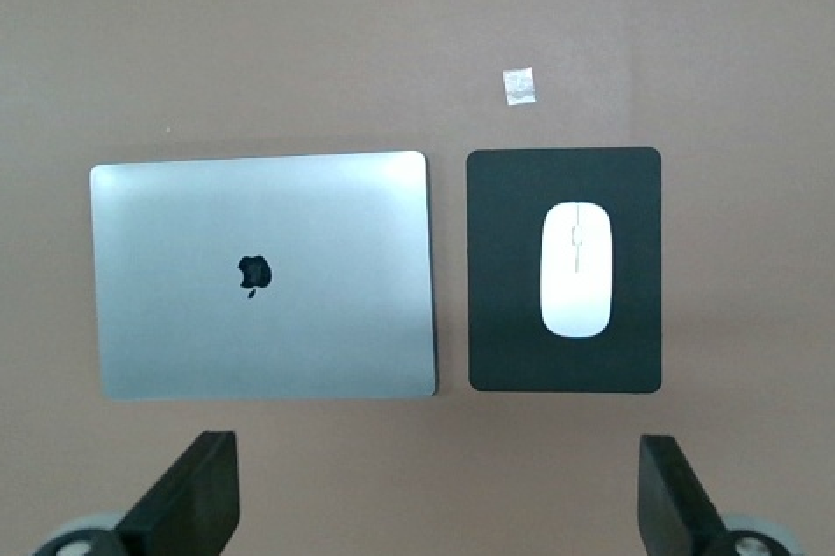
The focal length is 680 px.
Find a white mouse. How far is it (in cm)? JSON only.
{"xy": [576, 263], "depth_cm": 57.4}
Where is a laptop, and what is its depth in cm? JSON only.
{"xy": [269, 278], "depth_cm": 59.0}
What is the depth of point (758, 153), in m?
0.558
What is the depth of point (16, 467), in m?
0.630
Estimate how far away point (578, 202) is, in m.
0.572
